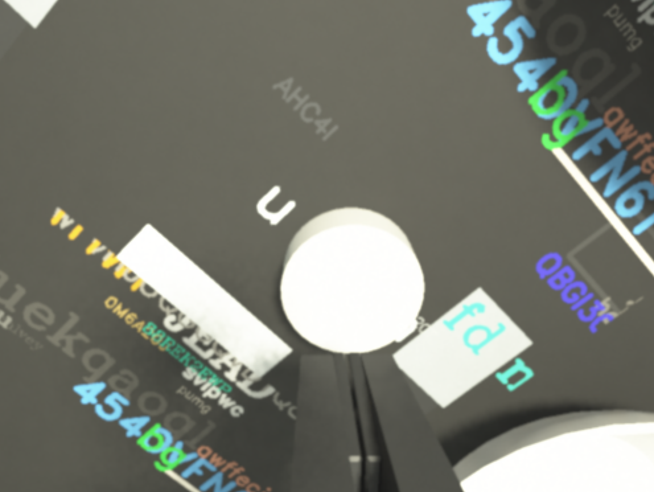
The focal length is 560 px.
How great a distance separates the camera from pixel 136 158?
15.4cm

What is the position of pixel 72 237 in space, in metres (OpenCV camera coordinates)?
(-0.075, -0.002, 0.162)

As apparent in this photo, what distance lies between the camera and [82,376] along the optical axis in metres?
0.180

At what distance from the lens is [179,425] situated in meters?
0.188

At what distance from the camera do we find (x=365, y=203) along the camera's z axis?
16.0 cm

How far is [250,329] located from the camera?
6.88 inches

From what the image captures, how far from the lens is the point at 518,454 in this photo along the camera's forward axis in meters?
0.148

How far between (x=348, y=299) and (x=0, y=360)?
0.379 feet

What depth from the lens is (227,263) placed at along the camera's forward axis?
0.545ft

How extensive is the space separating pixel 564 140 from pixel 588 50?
23 mm

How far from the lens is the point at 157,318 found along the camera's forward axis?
0.172 m

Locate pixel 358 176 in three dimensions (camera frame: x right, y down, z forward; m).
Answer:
(0.009, -0.019, 0.157)

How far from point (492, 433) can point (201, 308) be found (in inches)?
4.18

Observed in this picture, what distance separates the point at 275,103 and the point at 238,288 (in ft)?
0.184

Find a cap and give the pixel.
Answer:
(350, 281)
